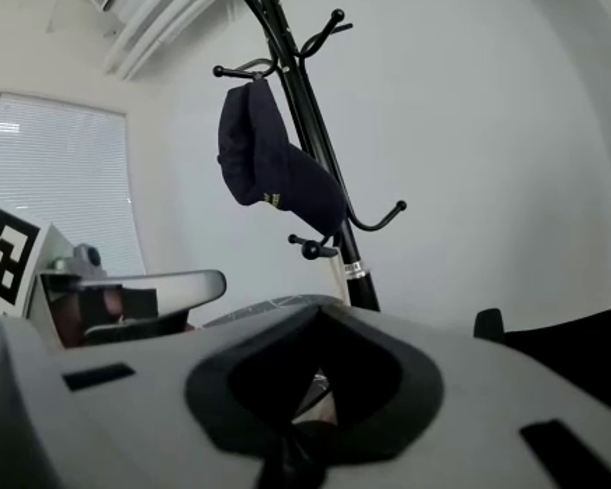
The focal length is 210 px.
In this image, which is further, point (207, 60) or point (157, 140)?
point (157, 140)

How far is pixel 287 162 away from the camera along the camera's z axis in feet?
0.844

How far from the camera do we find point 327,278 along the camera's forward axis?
1.082 meters

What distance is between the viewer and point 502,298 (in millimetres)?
743

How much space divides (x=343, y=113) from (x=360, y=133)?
5.10 inches

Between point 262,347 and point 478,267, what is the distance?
1022 millimetres

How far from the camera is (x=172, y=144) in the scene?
1464 mm

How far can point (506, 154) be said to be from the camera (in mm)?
600

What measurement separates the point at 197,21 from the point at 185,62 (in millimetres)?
424

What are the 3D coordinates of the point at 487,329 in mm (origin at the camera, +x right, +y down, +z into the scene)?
(489, 259, 470)

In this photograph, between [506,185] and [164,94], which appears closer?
[506,185]

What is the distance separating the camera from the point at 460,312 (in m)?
0.835

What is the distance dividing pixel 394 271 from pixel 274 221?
2.179ft

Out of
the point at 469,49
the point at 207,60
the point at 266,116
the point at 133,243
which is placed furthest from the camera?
the point at 133,243

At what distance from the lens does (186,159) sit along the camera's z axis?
1409 millimetres

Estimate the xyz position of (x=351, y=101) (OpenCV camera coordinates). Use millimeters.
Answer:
(212, -650, 808)

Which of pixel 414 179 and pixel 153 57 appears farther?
pixel 153 57

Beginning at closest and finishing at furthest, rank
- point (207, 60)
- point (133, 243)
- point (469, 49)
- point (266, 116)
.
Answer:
point (266, 116) < point (469, 49) < point (207, 60) < point (133, 243)

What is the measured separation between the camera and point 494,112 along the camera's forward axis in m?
0.571

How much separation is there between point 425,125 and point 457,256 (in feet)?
1.899

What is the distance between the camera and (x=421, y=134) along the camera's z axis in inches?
28.63

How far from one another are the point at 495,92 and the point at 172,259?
231.1 centimetres

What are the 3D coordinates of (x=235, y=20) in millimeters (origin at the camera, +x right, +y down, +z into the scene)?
(-549, -1584, 961)
